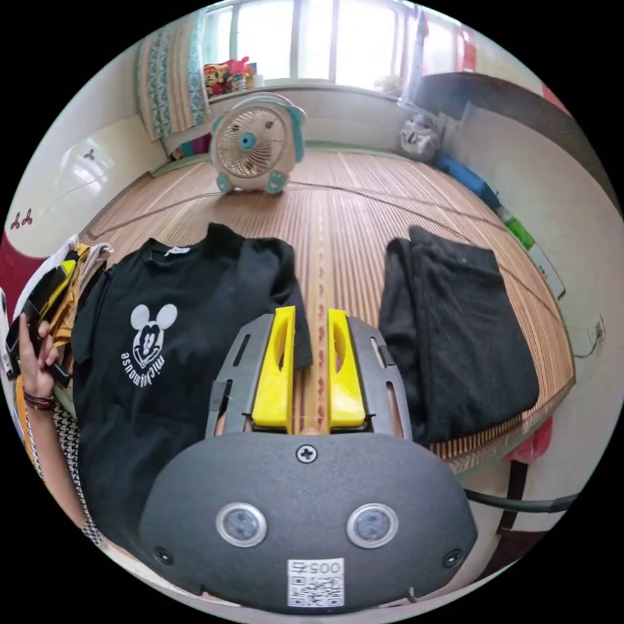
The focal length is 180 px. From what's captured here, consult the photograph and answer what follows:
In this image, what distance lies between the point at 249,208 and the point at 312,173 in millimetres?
414

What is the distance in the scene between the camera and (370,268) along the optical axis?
0.38 m

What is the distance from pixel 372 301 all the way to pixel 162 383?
0.43m

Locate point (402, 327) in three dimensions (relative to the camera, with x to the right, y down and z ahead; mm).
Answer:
(147, 19, 283)

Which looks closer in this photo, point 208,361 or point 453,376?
point 453,376

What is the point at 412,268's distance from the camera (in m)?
0.32

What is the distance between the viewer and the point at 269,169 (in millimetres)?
495

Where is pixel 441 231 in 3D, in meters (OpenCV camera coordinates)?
(0.423, -0.280, 0.483)

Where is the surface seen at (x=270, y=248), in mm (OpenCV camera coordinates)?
(-104, -156, 401)

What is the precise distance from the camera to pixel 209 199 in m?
0.56

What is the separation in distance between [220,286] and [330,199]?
453 millimetres

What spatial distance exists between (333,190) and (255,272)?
0.47 meters

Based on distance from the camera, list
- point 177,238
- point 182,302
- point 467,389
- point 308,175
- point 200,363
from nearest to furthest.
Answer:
point 467,389 → point 200,363 → point 182,302 → point 177,238 → point 308,175

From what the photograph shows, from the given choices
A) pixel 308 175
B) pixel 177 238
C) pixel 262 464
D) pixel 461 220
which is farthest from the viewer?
pixel 308 175

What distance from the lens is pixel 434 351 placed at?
235 mm

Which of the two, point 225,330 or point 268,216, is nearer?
point 225,330

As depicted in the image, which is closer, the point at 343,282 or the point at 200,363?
the point at 200,363

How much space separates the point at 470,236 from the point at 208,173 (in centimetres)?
133.7

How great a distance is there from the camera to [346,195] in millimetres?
556

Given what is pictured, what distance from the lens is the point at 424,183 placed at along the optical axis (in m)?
0.73

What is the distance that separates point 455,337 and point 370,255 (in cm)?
25.7

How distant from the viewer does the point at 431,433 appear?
0.18 meters

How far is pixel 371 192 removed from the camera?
1.933 feet
